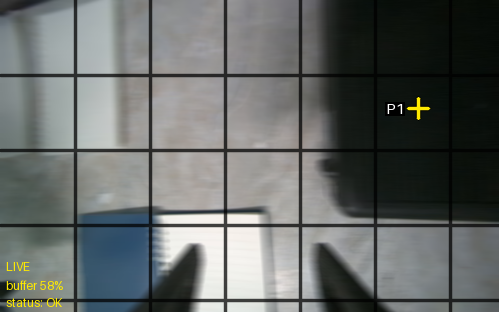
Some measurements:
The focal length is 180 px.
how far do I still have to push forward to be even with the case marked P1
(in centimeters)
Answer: approx. 7.4 cm
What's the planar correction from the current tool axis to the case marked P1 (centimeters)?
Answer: right: 12.6 cm, up: 5.7 cm
